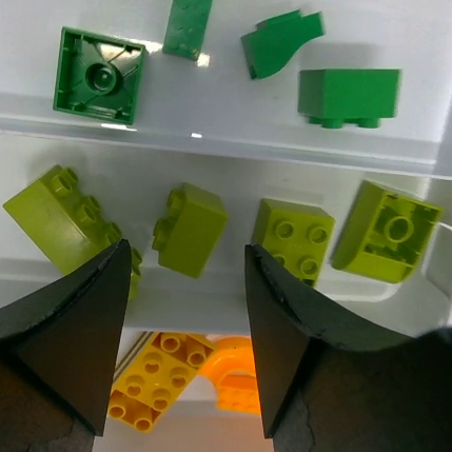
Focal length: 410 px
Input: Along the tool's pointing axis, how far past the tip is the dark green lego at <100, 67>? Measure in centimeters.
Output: 6.5 centimeters
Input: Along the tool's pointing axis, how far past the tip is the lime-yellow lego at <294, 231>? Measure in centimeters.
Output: 2.9 centimeters
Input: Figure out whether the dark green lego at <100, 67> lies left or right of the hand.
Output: left
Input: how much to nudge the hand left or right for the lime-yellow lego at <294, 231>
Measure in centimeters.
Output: right by 4.7 centimeters
